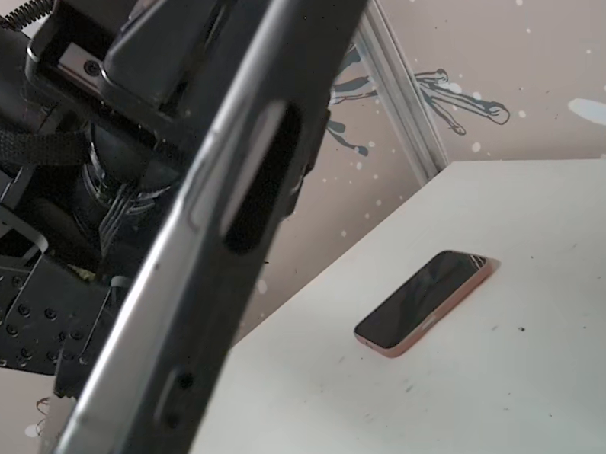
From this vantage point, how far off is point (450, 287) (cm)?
57.9 centimeters
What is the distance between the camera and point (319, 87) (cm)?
6.4 centimeters
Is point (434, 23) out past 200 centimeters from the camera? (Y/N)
N
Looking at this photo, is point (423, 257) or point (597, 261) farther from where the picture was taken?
Point (423, 257)
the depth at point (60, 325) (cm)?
22.7 centimeters
